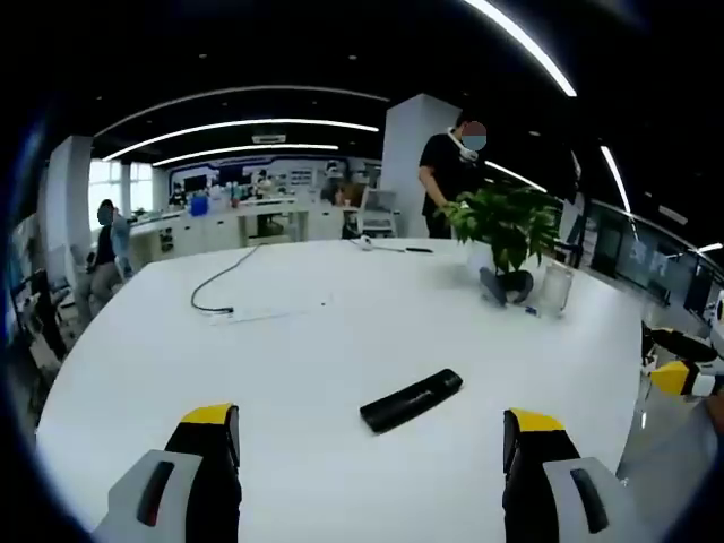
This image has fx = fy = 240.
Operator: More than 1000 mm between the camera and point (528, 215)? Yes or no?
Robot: No
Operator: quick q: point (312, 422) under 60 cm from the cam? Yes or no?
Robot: Yes
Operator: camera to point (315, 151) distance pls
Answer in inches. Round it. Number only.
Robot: 163
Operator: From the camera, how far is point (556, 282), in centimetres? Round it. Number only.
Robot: 51
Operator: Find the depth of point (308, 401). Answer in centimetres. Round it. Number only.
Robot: 27
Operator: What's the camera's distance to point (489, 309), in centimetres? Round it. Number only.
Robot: 54
